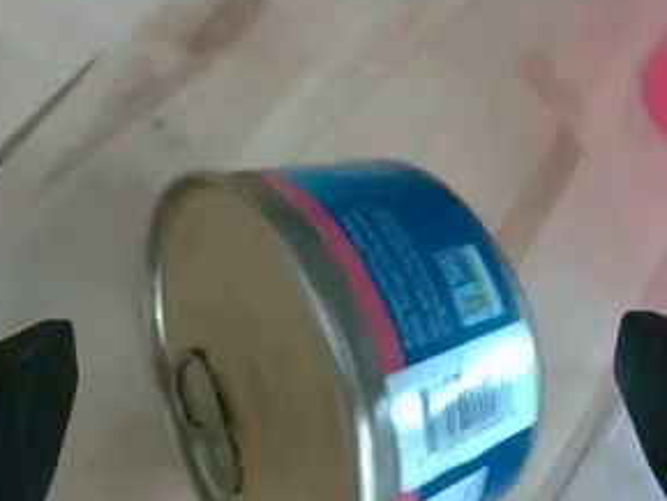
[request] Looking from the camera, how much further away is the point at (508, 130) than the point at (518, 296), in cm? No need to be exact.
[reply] 11 centimetres
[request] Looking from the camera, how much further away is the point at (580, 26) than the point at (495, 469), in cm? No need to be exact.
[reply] 14 centimetres
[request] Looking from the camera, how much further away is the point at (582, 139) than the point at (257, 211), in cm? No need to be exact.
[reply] 13 centimetres
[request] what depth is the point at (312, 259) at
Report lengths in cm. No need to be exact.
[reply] 12 centimetres
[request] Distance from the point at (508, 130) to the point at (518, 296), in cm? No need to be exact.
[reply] 12 centimetres
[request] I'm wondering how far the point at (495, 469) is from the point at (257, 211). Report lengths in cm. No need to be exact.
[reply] 6 centimetres
